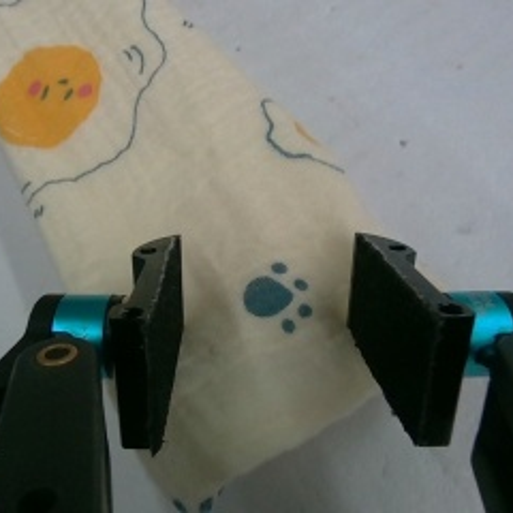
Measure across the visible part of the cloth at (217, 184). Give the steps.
True span: about 7.4 cm
Endpoints: (57, 261), (314, 139)
Apparent span = sqrt((314 - 57)^2 + (261 - 139)^2) = 284 px
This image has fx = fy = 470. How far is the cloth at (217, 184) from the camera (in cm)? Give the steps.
Depth = focal length * true span / apparent span = 470 * 7.4 / 284 = 12.2 cm
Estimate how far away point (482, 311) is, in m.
0.074
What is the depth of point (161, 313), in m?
0.078
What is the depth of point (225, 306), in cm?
10.1
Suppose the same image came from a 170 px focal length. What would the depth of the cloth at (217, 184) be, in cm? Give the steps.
Depth = focal length * true span / apparent span = 170 * 7.4 / 284 = 4.4 cm
